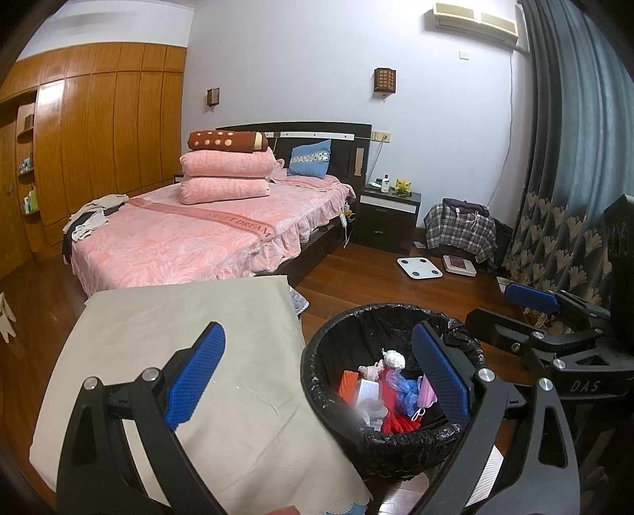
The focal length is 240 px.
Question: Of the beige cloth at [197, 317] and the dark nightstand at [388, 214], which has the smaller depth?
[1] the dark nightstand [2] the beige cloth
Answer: 2

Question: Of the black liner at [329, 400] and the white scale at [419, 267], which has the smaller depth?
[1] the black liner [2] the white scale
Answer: 1

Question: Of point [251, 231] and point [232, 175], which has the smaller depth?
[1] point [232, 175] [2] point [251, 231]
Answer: 2

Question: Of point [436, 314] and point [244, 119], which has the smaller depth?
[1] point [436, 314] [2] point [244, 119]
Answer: 1

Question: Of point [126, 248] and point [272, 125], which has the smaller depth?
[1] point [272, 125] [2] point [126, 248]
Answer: 2

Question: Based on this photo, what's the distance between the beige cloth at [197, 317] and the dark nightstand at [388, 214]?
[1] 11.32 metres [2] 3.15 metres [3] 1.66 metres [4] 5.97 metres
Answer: 3

